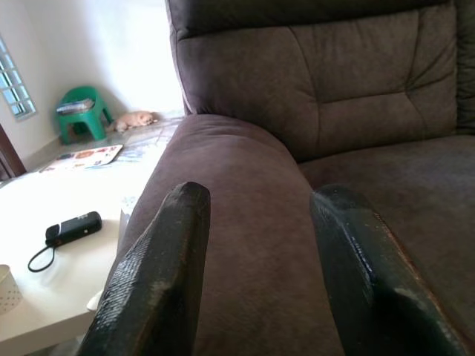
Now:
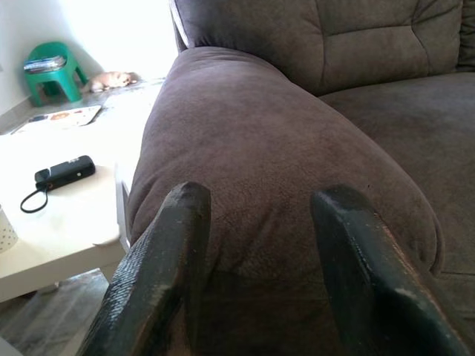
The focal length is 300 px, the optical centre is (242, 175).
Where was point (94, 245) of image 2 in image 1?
[89, 310]
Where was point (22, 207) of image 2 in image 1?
[29, 266]
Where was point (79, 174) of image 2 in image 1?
[85, 231]
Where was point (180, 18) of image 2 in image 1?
[184, 89]
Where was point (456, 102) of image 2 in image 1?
[444, 178]
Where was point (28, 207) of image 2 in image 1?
[35, 266]
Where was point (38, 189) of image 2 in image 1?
[47, 246]
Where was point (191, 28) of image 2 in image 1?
[193, 98]
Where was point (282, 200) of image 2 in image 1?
[220, 330]
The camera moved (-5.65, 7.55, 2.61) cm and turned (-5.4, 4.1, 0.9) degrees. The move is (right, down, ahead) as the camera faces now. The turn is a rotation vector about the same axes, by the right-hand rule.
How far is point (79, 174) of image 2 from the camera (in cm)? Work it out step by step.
Match in image 1: (85, 231)
Lens distortion: small
Corrected for the turn = (85, 231) rotated by (5.4, -4.1, -0.9) degrees = (60, 207)
Disparity in y = 207 - 174 = 33 px
Pixels from centre = 207 - 175 = 32 px
Depth = (focal length * move down - pixels from centre * move ahead) / disparity = (300 * 7.55 - 32 * 2.61) / 33 = (2265 - 83.52) / 33 = 2181.48 / 33 = 66.1 cm
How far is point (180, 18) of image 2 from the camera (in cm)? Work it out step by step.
Match in image 1: (184, 89)
Lens distortion: small
Corrected for the turn = (184, 89) rotated by (5.4, -4.1, -0.9) degrees = (157, 57)
Disparity in y = 57 - 18 = 39 px
Pixels from centre = 57 - 175 = -118 px
Depth = (focal length * move down - pixels from centre * move ahead) / disparity = (300 * 7.55 - (-118) * 2.61) / 39 = (2265 - (-307.98)) / 39 = 2572.98 / 39 = 66.0 cm
